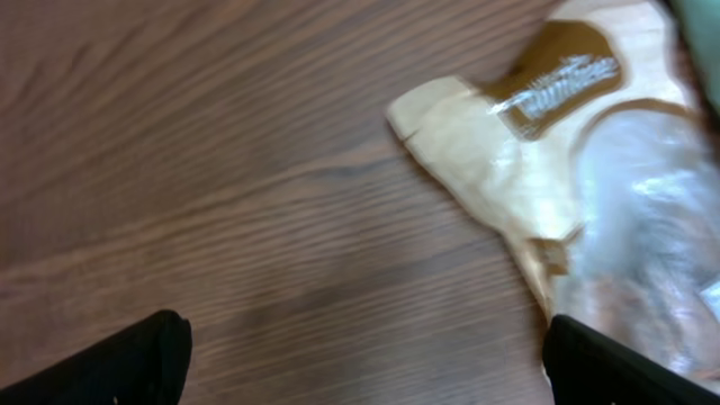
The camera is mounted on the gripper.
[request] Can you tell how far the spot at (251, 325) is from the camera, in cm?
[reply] 21.2 centimetres
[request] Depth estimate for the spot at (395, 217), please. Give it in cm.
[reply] 21.1 centimetres
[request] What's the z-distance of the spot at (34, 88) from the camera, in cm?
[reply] 23.4 centimetres
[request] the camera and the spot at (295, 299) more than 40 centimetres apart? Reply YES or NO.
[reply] NO
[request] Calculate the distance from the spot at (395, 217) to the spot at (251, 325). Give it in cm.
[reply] 10.5 centimetres
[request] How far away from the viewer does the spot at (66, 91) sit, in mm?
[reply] 232 millimetres
